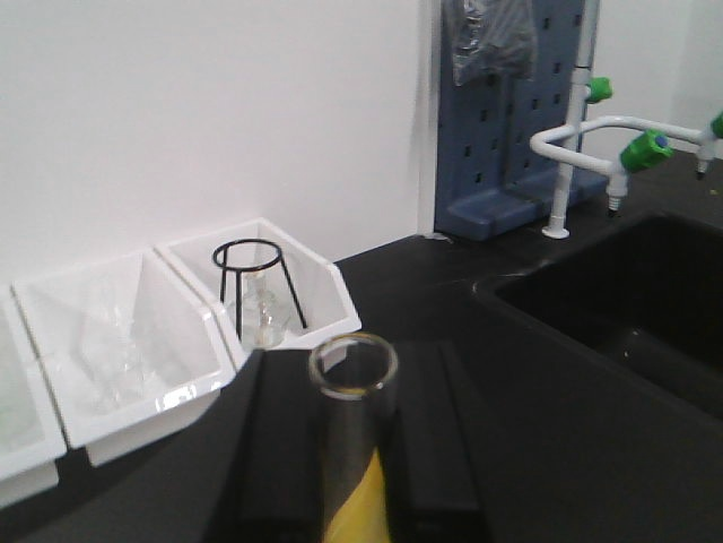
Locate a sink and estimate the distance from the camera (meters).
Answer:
[633,294], 1.119 meters

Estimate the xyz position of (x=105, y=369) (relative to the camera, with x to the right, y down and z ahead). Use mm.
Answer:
(-279, 140, 652)

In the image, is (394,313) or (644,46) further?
(644,46)

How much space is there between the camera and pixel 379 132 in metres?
0.869

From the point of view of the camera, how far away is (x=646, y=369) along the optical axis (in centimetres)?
106.0

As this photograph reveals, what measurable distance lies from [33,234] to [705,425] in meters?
0.748

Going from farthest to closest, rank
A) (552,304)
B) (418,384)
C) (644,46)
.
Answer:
(644,46), (552,304), (418,384)

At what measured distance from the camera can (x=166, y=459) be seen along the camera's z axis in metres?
0.079

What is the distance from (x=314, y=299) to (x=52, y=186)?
1.051 ft

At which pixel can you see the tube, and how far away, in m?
[354, 419], 0.093 m

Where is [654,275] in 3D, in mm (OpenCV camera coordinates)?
(609, 53, 1104)

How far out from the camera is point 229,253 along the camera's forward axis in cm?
68.9

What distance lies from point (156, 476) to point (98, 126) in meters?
0.625

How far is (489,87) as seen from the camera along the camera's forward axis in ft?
3.084

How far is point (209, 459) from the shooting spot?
78 mm

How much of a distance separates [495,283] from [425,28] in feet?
1.317

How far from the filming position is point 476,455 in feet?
0.269

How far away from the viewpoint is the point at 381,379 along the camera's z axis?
97mm

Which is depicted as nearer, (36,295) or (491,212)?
(36,295)
